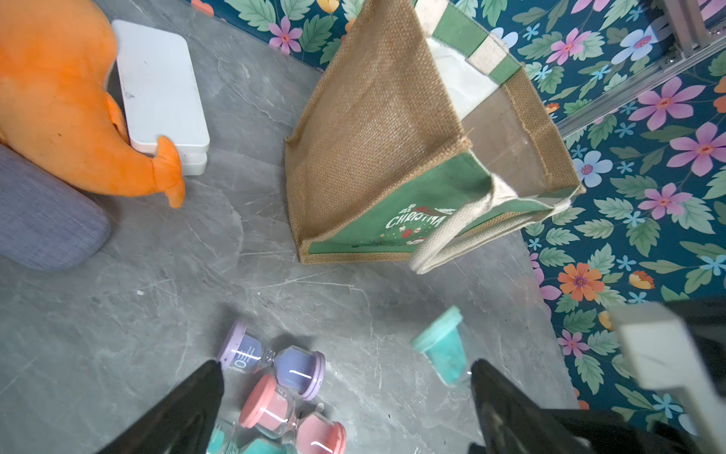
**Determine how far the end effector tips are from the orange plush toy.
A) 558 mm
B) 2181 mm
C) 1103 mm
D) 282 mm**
D

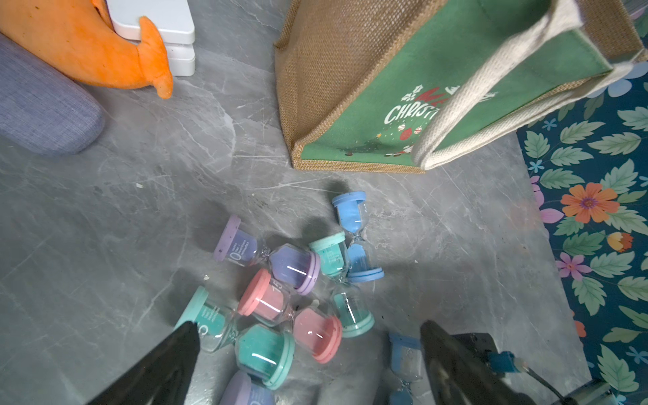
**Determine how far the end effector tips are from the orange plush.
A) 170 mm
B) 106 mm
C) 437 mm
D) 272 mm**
D

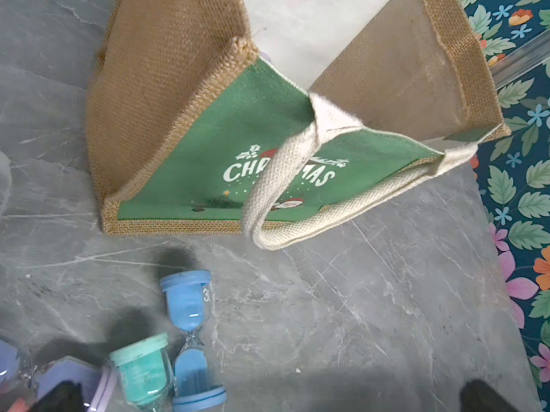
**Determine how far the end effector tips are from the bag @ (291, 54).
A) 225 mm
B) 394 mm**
B

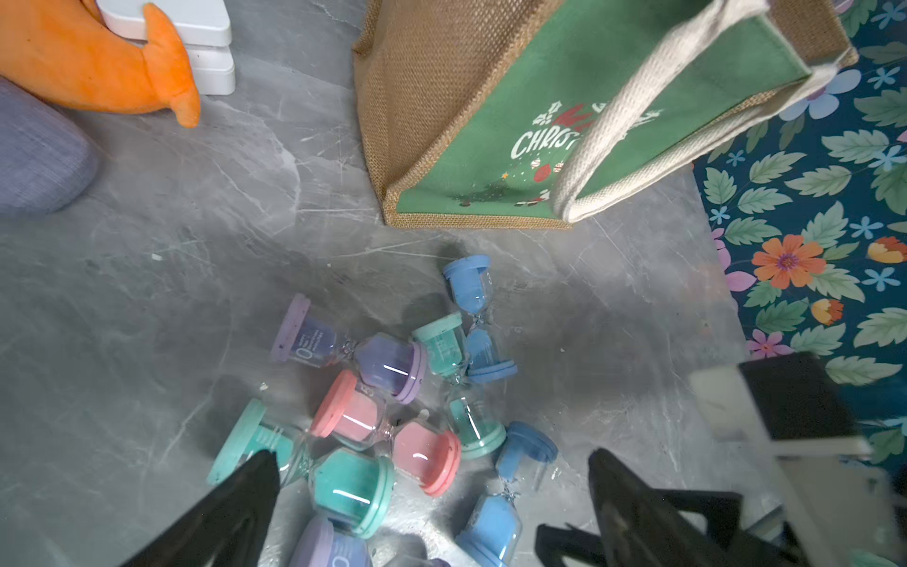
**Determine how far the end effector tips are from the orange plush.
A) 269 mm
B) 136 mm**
A

